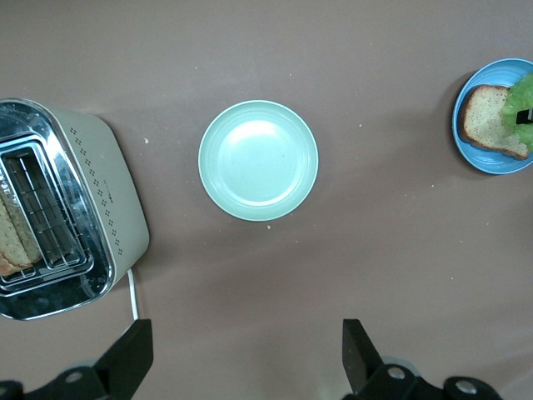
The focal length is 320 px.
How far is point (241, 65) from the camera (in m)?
0.528
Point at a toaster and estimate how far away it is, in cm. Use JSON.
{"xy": [65, 178], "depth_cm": 35.8}
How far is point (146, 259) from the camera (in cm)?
56.5
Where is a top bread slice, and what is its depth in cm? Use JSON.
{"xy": [485, 131], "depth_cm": 55.9}
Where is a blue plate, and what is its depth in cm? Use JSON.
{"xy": [258, 156], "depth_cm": 54.8}
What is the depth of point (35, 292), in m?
0.376
